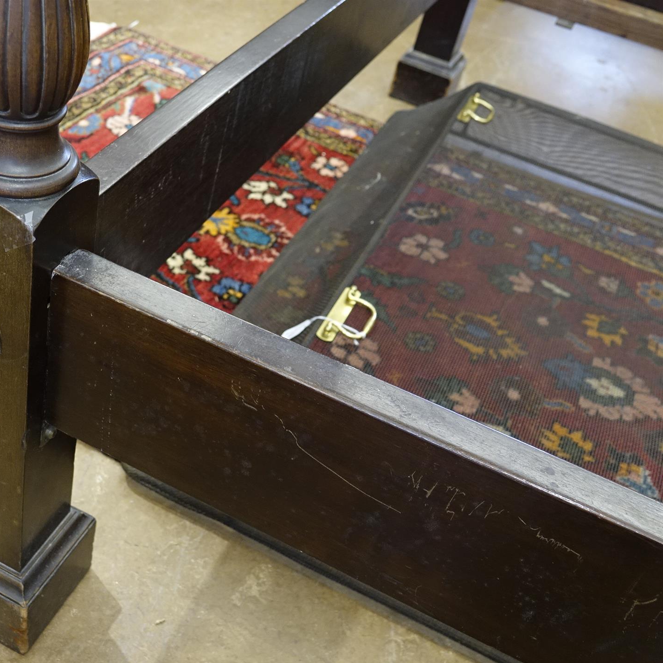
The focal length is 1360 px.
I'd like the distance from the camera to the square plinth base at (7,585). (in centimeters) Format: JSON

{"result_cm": 111.4}

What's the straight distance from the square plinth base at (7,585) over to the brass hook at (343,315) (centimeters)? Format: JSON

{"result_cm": 43.3}

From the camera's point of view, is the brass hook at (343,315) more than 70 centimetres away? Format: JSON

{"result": true}

